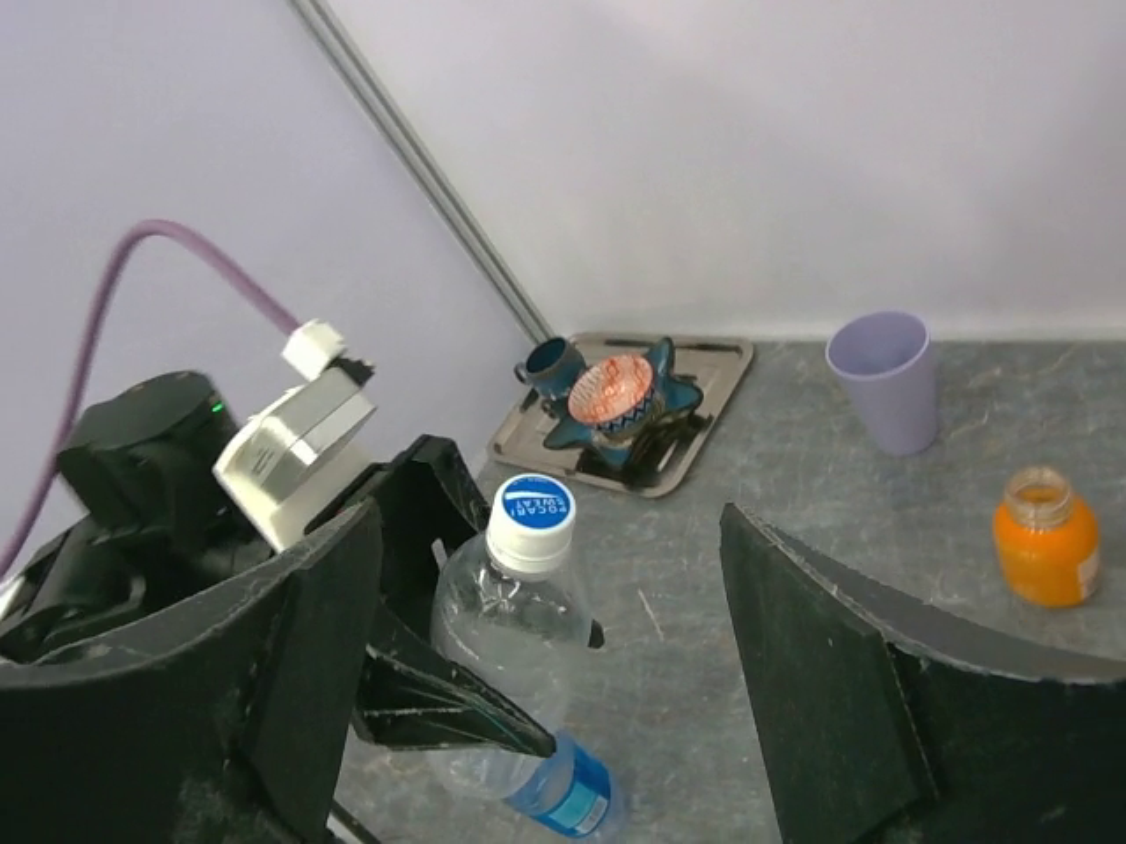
If a laser dot intended for the lilac cup fell on the white cap located at [530, 528], would the dot be off to the left or right of where it should be?
left
From the viewpoint of someone standing in front of the camera but facing toward the lens, on which side, right or left, does the orange bottle located at [1045, 528] sit relative to the white cap located at [530, 528]?
left
Would the lilac cup take up less room on the table than the white cap located at [530, 528]?
no
Which edge of the photo, right or left, is the lilac cup nearer to?
right
Would you advise leaving a bigger empty area for the lilac cup than for the white cap located at [530, 528] on a desk?
yes
With only the camera's flash as light, would the white cap located at [530, 528] receive more flash light than the lilac cup?
yes
